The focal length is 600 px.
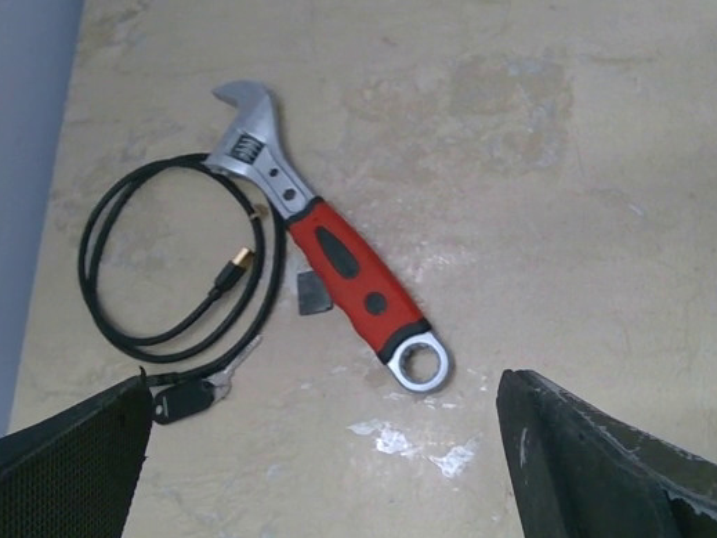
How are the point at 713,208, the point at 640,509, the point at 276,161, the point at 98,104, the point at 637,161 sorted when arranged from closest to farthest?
the point at 640,509, the point at 713,208, the point at 637,161, the point at 276,161, the point at 98,104

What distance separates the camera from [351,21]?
41.3 cm

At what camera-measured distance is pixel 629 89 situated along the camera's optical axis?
32.9cm

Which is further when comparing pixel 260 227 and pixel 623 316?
pixel 260 227

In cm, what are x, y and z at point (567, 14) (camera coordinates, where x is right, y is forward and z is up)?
(12.5, 35.5, 15.2)

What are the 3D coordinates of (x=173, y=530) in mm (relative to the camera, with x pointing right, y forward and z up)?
(-112, 356, -158)

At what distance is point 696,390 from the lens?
0.908ft

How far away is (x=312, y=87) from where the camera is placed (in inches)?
16.10

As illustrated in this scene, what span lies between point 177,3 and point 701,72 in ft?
1.268

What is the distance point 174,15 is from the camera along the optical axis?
48.1 centimetres

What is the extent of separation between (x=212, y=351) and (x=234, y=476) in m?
0.078

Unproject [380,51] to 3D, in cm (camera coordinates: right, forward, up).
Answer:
(1.5, 39.7, 14.4)

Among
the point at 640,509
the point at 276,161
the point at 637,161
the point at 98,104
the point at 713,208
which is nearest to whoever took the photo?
the point at 640,509

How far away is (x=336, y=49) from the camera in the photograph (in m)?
0.411

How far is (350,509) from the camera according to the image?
321 millimetres

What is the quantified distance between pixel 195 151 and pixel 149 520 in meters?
0.250

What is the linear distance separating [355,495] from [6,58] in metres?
0.439

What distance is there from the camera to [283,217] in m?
0.385

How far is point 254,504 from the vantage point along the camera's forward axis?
341mm

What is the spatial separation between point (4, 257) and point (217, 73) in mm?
217

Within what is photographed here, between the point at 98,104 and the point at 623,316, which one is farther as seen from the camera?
the point at 98,104

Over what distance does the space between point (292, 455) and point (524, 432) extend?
238 millimetres
